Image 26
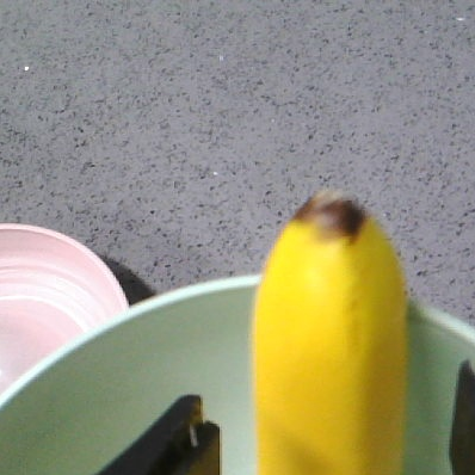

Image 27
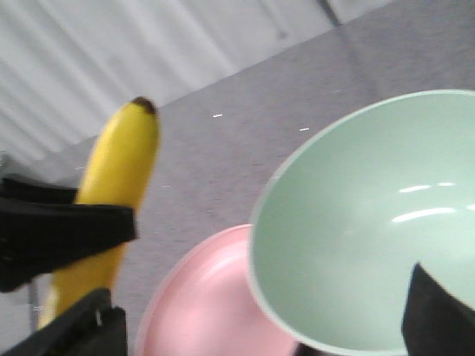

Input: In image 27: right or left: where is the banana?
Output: left
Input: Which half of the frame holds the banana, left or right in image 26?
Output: right
